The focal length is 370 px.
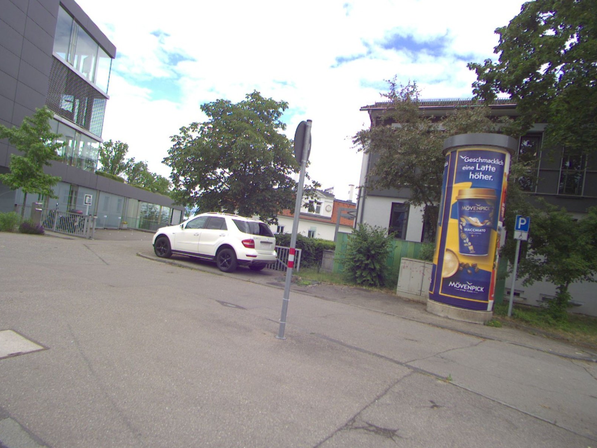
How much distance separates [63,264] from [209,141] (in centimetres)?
734

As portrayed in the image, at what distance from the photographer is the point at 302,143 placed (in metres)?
5.10

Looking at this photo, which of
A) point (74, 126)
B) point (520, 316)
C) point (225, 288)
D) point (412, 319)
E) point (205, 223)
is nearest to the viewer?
point (412, 319)

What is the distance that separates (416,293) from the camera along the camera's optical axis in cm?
1136

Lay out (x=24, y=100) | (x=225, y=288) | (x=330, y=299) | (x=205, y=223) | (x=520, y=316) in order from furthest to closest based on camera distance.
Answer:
(x=24, y=100) → (x=205, y=223) → (x=520, y=316) → (x=330, y=299) → (x=225, y=288)

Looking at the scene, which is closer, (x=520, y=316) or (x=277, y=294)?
(x=277, y=294)

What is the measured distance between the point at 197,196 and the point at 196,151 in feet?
10.9

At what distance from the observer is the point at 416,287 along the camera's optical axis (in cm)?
1137

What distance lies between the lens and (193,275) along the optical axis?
10.2 m

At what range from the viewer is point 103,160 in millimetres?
78890

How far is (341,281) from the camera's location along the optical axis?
12655 millimetres

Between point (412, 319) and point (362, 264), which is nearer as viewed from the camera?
point (412, 319)

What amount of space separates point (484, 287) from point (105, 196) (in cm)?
2873

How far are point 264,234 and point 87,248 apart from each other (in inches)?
272

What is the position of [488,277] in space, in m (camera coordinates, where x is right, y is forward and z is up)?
(4.29, 8.45, -1.16)

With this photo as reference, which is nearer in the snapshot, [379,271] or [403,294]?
[403,294]

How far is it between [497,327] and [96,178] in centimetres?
2758

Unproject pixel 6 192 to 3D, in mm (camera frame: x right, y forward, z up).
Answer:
(-15682, 19276, 1654)

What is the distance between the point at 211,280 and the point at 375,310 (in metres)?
4.27

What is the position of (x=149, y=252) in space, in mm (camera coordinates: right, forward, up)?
(-6173, 15021, -1130)

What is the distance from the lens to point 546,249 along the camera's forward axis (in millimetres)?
11033

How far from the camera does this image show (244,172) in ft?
50.6

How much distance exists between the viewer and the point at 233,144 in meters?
15.5
